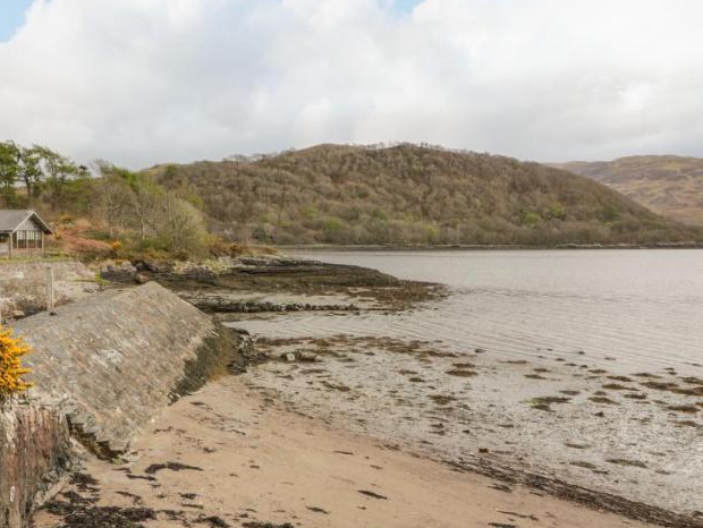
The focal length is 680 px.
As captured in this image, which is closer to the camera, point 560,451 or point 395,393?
point 560,451

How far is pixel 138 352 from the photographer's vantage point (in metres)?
18.5

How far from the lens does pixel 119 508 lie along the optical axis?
31.1 feet

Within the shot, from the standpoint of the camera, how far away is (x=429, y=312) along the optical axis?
1820 inches

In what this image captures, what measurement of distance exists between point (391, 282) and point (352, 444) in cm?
4926

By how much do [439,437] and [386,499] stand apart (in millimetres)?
6243

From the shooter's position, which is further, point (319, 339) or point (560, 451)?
point (319, 339)

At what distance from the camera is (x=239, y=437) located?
1531 cm

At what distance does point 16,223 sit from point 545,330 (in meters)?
35.4

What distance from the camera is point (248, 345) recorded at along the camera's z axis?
2981 centimetres

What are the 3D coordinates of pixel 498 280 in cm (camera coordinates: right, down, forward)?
(1557, 213, 7882)

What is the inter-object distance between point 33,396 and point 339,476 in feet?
20.6

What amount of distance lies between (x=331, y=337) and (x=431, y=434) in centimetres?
1521

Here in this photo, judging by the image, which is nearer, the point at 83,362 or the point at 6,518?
the point at 6,518

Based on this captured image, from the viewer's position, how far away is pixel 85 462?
1121cm

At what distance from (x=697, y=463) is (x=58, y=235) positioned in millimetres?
52768

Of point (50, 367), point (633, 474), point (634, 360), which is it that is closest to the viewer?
point (50, 367)

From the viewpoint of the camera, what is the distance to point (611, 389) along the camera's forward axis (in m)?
26.5

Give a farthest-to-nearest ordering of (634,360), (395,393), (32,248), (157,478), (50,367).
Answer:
(32,248) > (634,360) > (395,393) > (50,367) > (157,478)

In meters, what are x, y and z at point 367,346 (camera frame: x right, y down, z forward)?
(0.63, 3.90, 31.91)

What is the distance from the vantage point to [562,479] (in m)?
16.3

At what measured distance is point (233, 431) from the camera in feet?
52.2

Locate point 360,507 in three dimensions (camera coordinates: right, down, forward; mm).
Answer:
(126, 4370, 12006)
